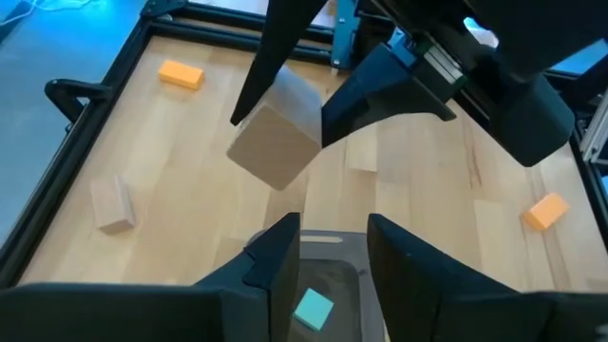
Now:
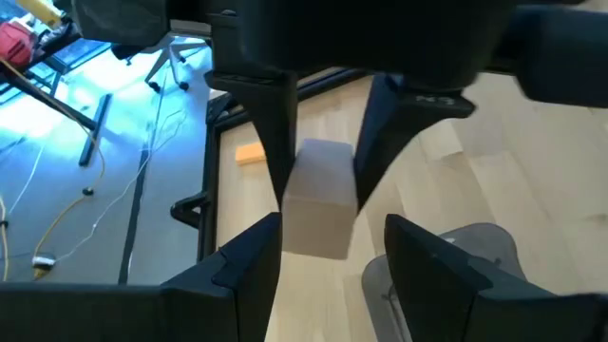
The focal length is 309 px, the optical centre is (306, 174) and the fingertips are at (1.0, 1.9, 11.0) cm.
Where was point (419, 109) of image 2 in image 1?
[421, 92]
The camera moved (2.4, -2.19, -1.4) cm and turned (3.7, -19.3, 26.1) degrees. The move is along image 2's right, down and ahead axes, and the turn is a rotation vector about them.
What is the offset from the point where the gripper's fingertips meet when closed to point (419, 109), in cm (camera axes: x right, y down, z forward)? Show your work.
Same point in image 1: (421, 92)
Lens distortion: small
Without the rotation = (421, 92) rotated by (-3.7, 19.3, -26.1) degrees = (497, 25)
Parallax in y = 25 - 109 = -84 px
Pixels from centre = 25 - 174 = -149 px
Depth = (focal length * move down - pixels from centre * move ahead) / parallax = (309 * (-2.19) - (-149) * (-1.4)) / (-84) = (-676.71 - 208.6) / (-84) = -885.31 / (-84) = 10.5 cm
Right of the camera = (x - centre x) * depth / focal length = (419 - 306) * 10.5 / 309 = 3.8 cm
Down from the camera = (y - centre y) * depth / focal length = (109 - 174) * 10.5 / 309 = -2.2 cm
Offset = (right, down, depth) - fingertips = (3.8, -2.2, 10.5) - (1.0, 1.9, 11.0) = (2.8, -4.1, -0.5) cm
Between the fingers? no
